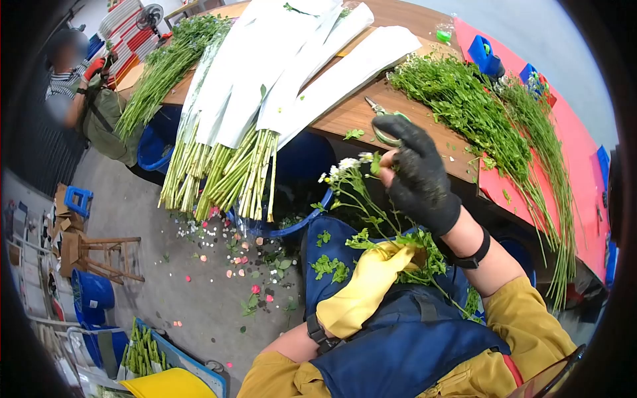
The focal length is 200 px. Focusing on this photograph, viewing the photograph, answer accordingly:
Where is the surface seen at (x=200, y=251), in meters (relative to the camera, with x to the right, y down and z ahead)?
(-0.757, 0.370, 1.183)

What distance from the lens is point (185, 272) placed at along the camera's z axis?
3.752 ft

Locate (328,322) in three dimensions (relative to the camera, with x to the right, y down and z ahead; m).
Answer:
(0.022, 0.191, 0.267)

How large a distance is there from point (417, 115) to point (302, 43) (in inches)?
13.62

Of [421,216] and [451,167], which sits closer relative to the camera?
[421,216]

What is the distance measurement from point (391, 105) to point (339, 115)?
140mm

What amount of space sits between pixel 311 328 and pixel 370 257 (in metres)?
0.150

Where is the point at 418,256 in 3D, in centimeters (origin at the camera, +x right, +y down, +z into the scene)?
(18.4, 10.5, 31.3)

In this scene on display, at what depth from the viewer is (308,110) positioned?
43.3cm

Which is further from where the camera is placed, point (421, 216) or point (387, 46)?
point (387, 46)

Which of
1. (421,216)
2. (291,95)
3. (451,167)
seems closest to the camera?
(421,216)

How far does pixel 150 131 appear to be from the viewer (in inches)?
40.59

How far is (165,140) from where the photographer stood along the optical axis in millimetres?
1084

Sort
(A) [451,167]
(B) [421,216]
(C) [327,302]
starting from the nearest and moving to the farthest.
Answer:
(B) [421,216] → (C) [327,302] → (A) [451,167]

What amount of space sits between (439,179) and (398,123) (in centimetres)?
8.1

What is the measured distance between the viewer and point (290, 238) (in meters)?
1.112

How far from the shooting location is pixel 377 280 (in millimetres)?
272

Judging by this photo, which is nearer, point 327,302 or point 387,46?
point 327,302

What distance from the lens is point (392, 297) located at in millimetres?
330

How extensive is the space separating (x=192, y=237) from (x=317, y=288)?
3.756ft

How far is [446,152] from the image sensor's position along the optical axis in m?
0.385

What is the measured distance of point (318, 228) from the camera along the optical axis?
0.564m

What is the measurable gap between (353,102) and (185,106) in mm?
509
